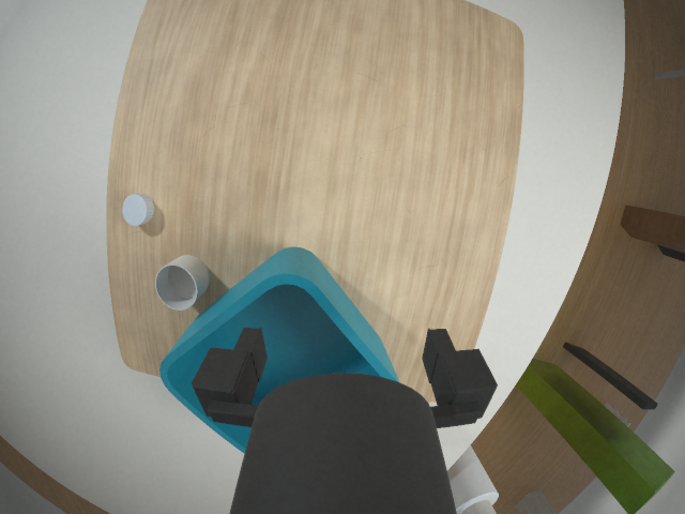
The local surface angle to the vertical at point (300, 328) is 90 deg.
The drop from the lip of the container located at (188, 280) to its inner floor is 2 cm.
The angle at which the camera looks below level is 75 deg.
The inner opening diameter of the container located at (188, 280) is 3 cm.
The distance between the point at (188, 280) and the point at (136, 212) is 7 cm.
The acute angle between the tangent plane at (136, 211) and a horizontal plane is 0 deg.
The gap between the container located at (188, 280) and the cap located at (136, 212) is 4 cm.
